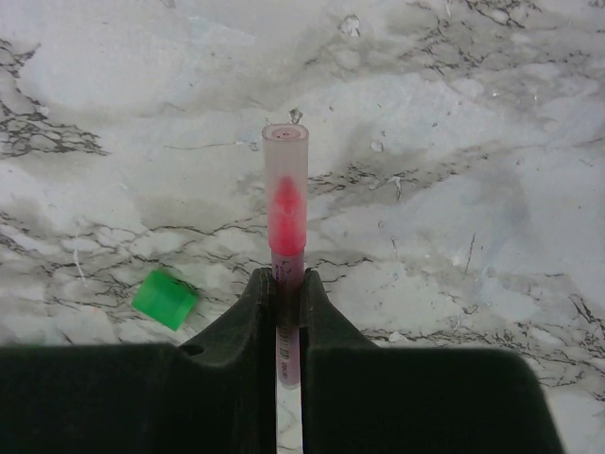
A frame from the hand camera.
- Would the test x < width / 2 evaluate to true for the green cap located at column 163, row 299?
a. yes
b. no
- a
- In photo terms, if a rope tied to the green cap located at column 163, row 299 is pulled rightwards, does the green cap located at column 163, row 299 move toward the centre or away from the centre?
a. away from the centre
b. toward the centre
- b
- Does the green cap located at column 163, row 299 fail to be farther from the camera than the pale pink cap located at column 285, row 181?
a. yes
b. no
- b
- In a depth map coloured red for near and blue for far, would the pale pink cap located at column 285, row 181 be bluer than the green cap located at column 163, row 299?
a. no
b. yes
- a
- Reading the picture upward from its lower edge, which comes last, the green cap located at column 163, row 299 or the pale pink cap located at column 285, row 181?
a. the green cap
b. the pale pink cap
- b
